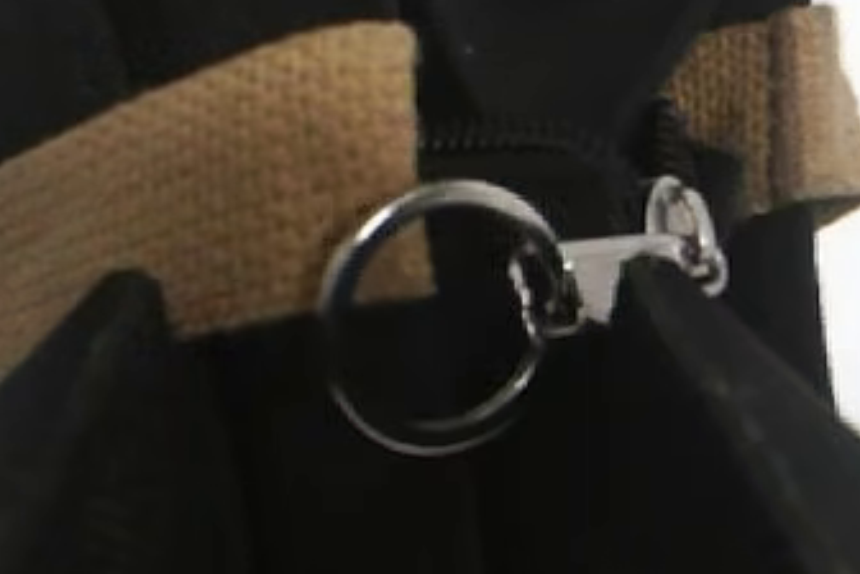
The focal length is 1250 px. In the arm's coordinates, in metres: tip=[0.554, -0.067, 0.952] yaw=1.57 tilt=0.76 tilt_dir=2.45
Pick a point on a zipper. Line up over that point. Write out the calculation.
Zipper: at (508, 144)
Where the gripper would land: (398, 373)
Gap right in the picture ≈ 0.008 m
Gap up in the picture ≈ 0.022 m
Picture right, in the arm's axes = (cos(yaw), sin(yaw)) = (cos(1.57), sin(1.57)) = (0.001, 1.000)
Picture up, in the arm's axes = (-sin(yaw), cos(yaw)) = (-1.000, 0.001)
Move = gap right × picture right + gap up × picture up = 0.008 × (0.001, 1.000) + 0.022 × (-1.000, 0.001) = (-0.022, 0.008) m
Target = tip + move = (0.554, -0.067) + (-0.022, 0.008) = (0.532, -0.059) m
Length of the move = √((-0.022)² + 0.008²) = 0.023 m
Already lined up (within 0.02 m)? 0.023 ≥ 0.02, so no
